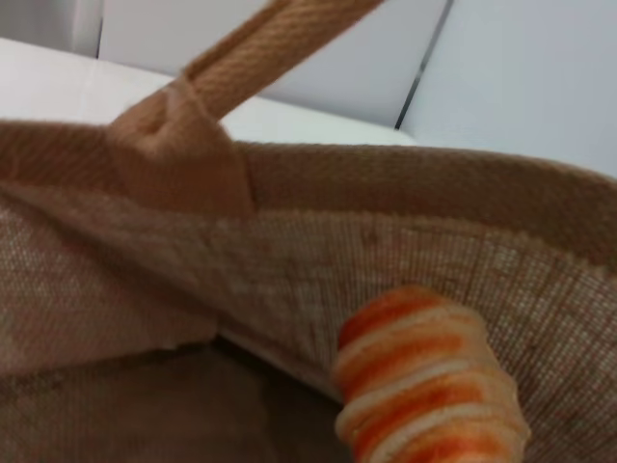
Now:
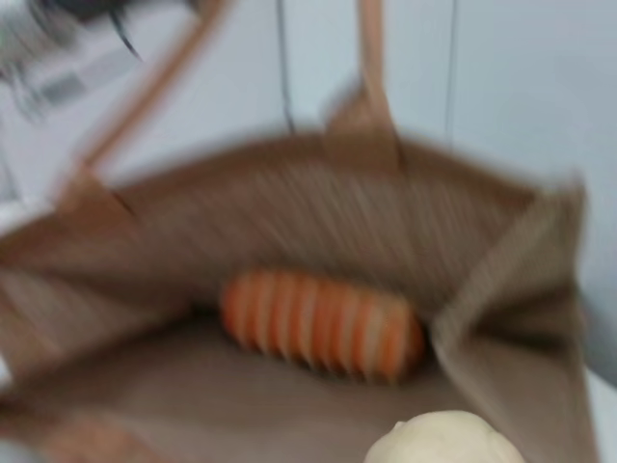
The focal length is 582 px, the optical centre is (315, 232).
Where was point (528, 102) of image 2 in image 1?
out of view
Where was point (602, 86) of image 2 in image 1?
out of view
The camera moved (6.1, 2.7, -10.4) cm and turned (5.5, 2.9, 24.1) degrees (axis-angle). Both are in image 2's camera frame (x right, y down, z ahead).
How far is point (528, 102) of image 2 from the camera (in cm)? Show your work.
In image 1: out of view, so can't triangulate
Estimated depth: about 48.7 cm
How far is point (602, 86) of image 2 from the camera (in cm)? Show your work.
In image 1: out of view, so can't triangulate
Estimated depth: about 42.4 cm
